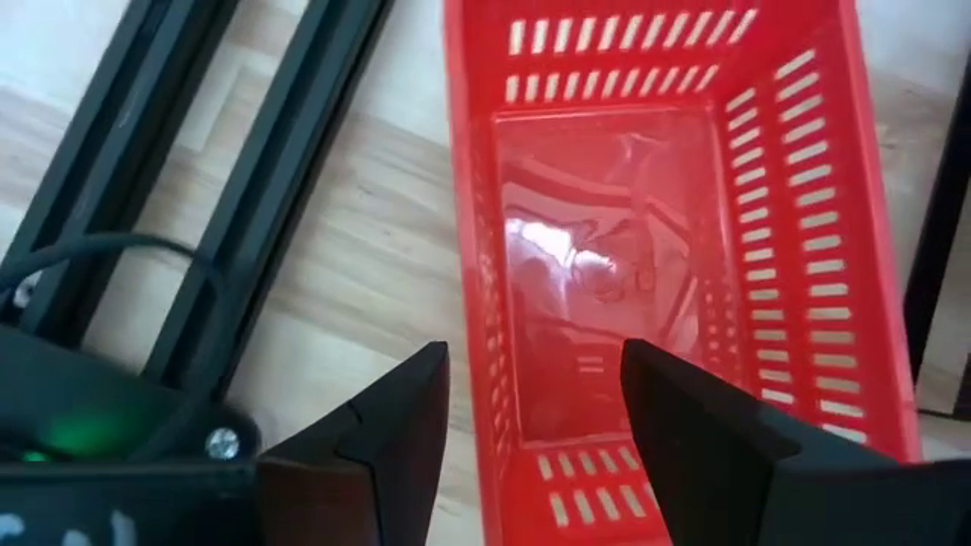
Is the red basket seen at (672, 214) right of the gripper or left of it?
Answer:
right
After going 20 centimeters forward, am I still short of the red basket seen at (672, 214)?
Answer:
Nope
